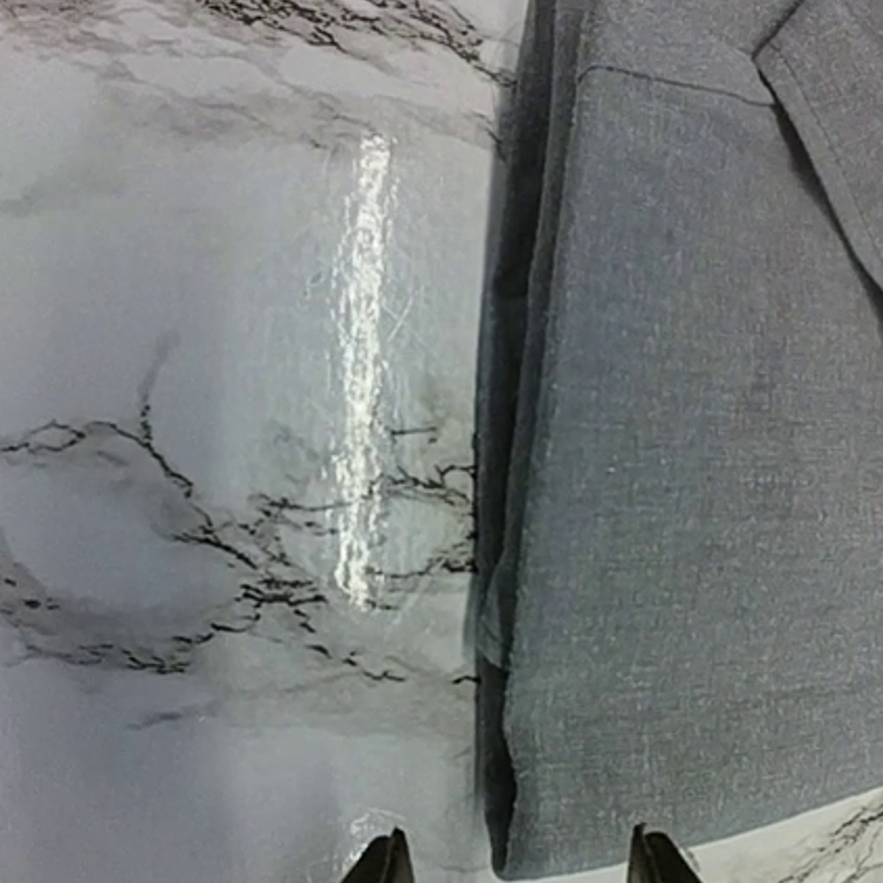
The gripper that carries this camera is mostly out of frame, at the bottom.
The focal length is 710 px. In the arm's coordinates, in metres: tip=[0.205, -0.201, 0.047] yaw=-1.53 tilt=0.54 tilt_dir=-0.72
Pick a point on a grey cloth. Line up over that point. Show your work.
Grey cloth: pixel (815, 466)
Where the gripper would land: (441, 765)
Gap right in the image ≈ 0.075 m
Gap up in the image ≈ 0.057 m
Image right, in the arm's axes = (cos(yaw), sin(yaw)) = (cos(-1.53), sin(-1.53)) = (0.041, -0.999)
Image up, in the arm's axes = (-sin(yaw), cos(yaw)) = (0.999, 0.041)
Move = gap right × image right + gap up × image up = 0.075 × (0.041, -0.999) + 0.057 × (0.999, 0.041) = (0.060, -0.073) m
Goal = tip + move = (0.205, -0.201) + (0.060, -0.073) = (0.265, -0.274) m
Length of the move = √(0.060² + (-0.073)²) = 0.094 m
Lined up before the move (within 0.02 m)? 0.094 ≥ 0.02, so no
